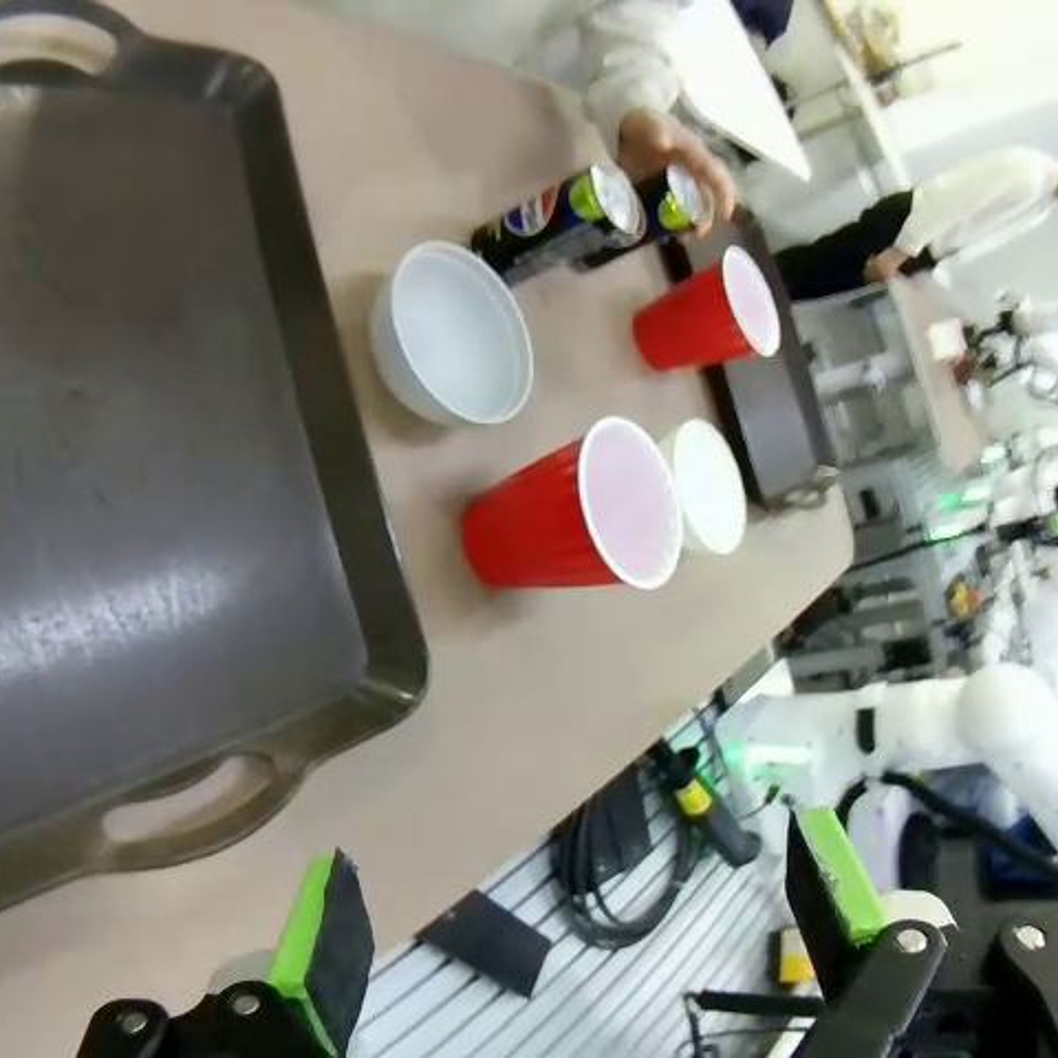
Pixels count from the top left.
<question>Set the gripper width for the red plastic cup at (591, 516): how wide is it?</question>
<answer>83 mm</answer>
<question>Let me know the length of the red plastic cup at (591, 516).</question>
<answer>128 mm</answer>
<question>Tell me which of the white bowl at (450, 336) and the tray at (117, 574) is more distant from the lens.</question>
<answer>the white bowl</answer>
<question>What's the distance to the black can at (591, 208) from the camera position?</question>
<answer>498 mm</answer>
